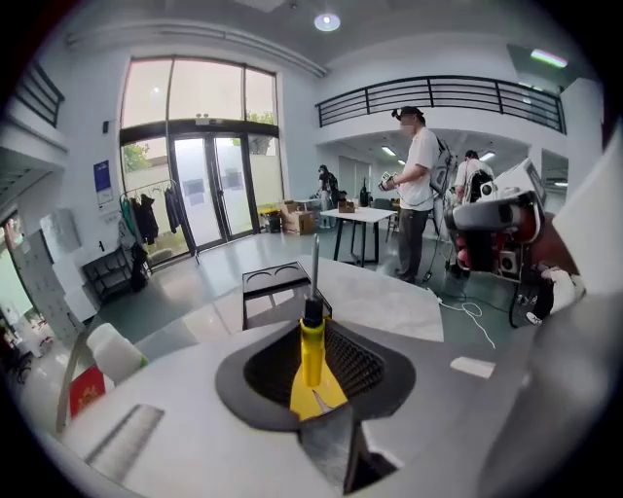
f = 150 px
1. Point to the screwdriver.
(311, 359)
